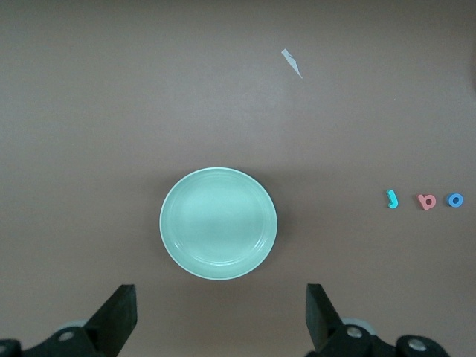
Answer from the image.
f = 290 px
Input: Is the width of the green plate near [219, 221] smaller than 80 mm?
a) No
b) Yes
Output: a
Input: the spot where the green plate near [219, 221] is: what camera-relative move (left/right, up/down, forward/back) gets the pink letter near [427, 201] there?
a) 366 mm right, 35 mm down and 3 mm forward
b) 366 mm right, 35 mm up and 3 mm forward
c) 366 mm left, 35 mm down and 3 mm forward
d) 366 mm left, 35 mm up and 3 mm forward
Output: c
